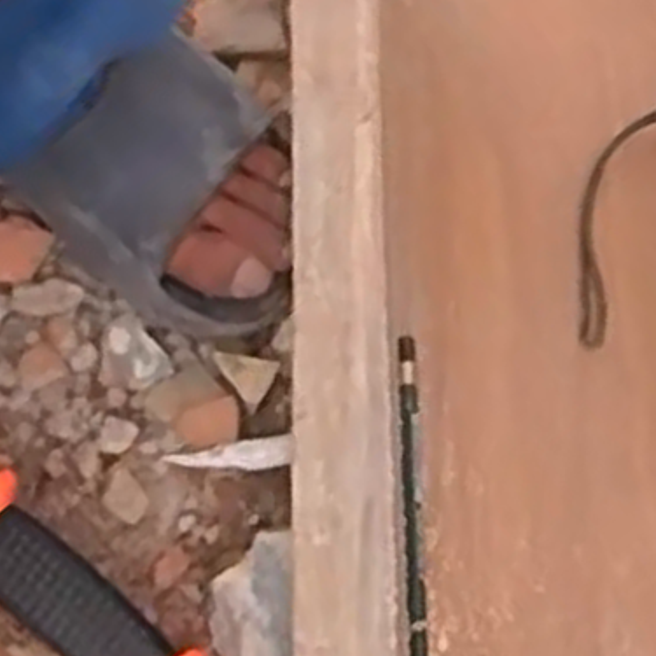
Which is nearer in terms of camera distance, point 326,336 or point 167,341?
point 326,336

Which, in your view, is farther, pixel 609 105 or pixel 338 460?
pixel 609 105

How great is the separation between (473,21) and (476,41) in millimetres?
10

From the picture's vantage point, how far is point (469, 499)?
21.44 inches

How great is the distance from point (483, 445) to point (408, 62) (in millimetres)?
178

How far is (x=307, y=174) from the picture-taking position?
1.754 ft

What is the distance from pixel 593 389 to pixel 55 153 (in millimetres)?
252

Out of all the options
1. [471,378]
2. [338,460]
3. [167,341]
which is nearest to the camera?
[338,460]

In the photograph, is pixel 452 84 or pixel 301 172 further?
pixel 452 84

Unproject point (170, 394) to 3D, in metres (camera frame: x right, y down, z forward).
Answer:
(-0.073, 0.030, 0.624)

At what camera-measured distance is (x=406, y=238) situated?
0.576 meters

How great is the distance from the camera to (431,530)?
0.543 metres

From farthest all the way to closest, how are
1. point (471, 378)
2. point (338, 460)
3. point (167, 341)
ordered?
point (167, 341) → point (471, 378) → point (338, 460)

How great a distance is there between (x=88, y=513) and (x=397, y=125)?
222 millimetres

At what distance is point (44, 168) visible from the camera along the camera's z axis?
578 millimetres

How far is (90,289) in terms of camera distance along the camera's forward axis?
0.638 meters

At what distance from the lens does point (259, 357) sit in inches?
24.66

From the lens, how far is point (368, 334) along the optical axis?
1.703ft

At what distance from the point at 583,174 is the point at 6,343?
0.280 metres

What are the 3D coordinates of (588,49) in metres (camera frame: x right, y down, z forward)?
(0.118, -0.125, 0.586)

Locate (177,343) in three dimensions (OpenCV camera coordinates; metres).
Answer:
(-0.071, 0.007, 0.631)

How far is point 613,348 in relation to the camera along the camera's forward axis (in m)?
0.553

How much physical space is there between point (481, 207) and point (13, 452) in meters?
0.241
